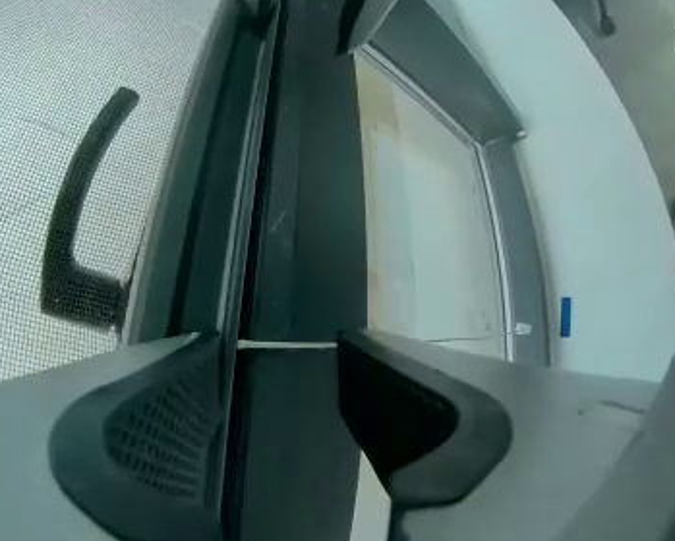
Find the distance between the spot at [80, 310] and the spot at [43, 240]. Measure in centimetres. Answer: 4.5 centimetres
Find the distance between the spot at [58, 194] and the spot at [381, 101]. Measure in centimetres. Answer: 44.7 centimetres
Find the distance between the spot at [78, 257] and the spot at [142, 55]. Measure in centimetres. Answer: 15.7 centimetres
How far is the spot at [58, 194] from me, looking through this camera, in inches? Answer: 4.3 inches
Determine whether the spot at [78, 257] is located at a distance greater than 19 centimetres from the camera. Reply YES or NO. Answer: NO
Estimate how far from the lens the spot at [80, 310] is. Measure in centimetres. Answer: 10.9 centimetres
